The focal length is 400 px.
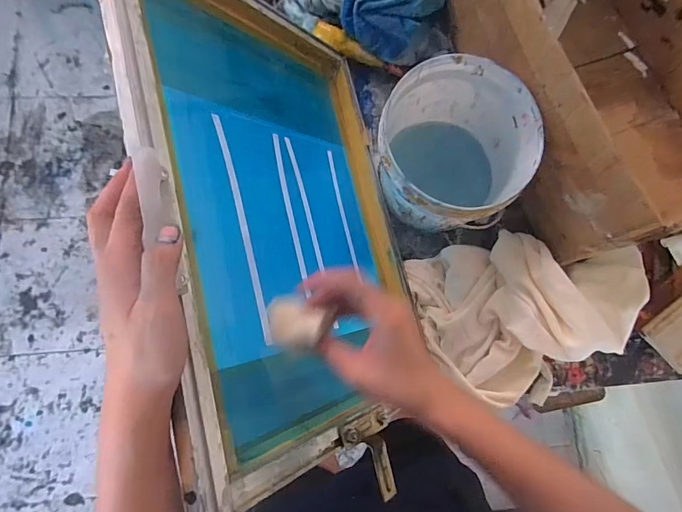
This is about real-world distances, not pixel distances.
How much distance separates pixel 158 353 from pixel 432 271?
0.446 m

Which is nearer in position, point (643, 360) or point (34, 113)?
point (643, 360)

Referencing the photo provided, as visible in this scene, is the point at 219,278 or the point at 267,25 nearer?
the point at 219,278

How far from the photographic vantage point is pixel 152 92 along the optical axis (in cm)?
40.4

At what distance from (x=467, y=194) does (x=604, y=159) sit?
0.280m

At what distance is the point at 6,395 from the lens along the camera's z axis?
1.520 m

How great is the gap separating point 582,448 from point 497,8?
1.515 metres

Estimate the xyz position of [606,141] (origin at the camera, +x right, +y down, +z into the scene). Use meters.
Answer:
(0.306, -0.132, 0.432)

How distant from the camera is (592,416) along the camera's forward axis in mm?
1303

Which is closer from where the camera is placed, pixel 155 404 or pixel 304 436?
pixel 155 404

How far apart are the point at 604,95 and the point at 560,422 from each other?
4.059 feet

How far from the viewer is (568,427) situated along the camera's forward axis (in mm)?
1434

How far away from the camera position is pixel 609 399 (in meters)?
1.206

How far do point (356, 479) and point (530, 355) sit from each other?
1.069 feet

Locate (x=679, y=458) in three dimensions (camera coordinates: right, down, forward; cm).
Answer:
(87.7, 52.5, 95.0)

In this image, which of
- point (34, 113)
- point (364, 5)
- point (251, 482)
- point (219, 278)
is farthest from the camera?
point (34, 113)

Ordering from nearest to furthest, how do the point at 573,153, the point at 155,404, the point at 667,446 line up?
the point at 155,404 < the point at 573,153 < the point at 667,446

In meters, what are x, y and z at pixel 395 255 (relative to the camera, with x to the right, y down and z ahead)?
(0.091, -0.002, 0.651)

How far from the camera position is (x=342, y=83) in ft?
2.318

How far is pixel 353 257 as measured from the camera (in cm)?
60.3

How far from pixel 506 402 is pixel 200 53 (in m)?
0.643

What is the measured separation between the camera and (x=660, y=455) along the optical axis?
101.1 cm

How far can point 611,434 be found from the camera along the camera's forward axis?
3.960 ft
